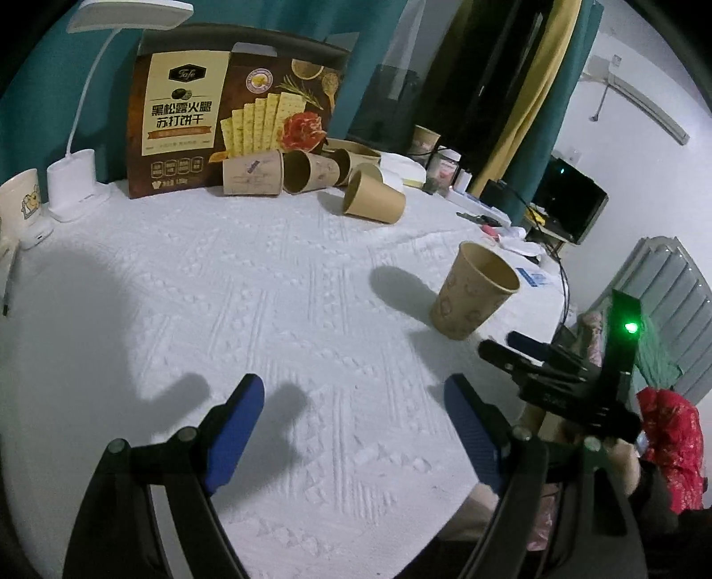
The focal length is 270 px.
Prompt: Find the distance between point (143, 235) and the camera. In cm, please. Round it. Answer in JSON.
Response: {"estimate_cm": 24}

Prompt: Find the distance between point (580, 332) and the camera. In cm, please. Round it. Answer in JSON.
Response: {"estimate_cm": 156}

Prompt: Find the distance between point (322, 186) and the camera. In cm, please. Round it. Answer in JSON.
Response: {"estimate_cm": 43}

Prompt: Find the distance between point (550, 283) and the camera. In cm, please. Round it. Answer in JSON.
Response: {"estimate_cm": 50}

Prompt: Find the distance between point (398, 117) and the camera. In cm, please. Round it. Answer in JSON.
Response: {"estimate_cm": 115}

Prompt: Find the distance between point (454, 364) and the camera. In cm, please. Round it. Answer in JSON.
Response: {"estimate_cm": 25}

